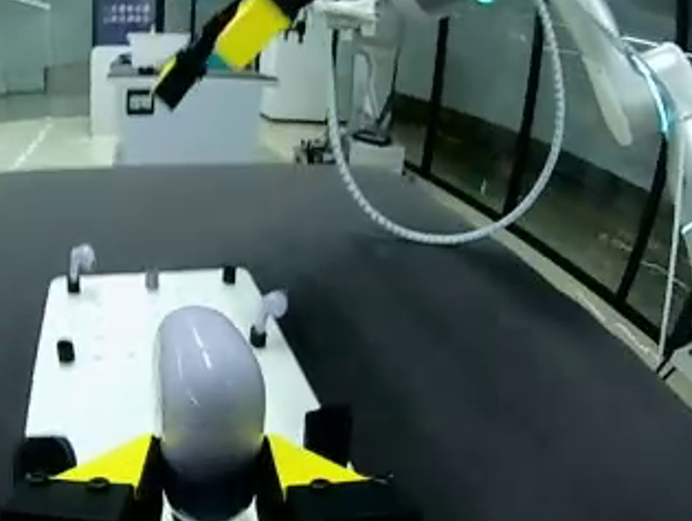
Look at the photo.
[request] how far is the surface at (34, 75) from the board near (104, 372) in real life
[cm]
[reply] 485.4
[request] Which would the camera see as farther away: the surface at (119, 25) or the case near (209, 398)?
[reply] surface at (119, 25)
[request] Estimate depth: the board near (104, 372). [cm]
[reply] 23.3
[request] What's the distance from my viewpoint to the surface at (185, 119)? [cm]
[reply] 226.9
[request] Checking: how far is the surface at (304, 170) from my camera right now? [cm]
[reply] 70.9
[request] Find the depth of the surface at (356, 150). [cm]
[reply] 294.8
